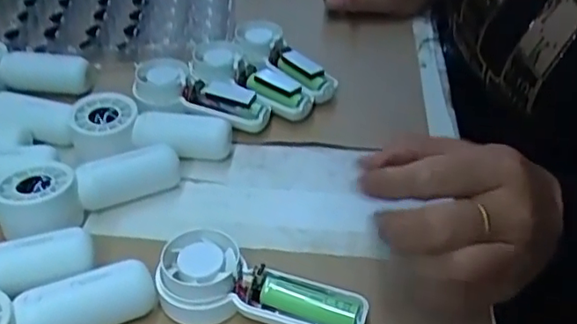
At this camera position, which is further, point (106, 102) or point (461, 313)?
point (106, 102)

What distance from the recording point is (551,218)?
0.994 ft

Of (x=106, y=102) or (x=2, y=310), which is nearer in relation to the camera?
(x=2, y=310)

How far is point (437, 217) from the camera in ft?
0.868

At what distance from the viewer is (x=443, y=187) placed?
275 mm

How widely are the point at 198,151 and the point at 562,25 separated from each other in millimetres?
254

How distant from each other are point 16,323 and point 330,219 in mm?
188

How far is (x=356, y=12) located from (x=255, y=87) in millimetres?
193

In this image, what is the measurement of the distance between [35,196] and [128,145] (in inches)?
3.44

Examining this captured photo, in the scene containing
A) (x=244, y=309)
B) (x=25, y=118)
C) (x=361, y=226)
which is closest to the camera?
(x=244, y=309)

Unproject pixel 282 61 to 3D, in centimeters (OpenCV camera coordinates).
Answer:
(-0.5, -8.2, 49.0)

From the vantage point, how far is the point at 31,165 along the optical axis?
1.240 feet

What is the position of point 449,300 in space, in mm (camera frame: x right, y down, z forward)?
(75, 64, 280)

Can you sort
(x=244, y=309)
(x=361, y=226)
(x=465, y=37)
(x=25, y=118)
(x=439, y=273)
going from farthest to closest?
(x=465, y=37) > (x=25, y=118) > (x=361, y=226) > (x=244, y=309) > (x=439, y=273)

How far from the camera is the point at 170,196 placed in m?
0.400

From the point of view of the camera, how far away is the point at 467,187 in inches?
10.82

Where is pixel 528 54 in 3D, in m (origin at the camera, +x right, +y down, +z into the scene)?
(0.160, -0.072, 0.402)

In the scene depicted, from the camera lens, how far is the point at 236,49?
498mm

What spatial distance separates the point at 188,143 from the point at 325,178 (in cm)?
10.0

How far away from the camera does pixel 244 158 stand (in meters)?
0.435

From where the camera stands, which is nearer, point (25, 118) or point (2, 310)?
point (2, 310)

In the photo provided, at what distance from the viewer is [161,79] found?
1.515 ft

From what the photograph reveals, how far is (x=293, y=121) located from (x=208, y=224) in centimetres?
11.9
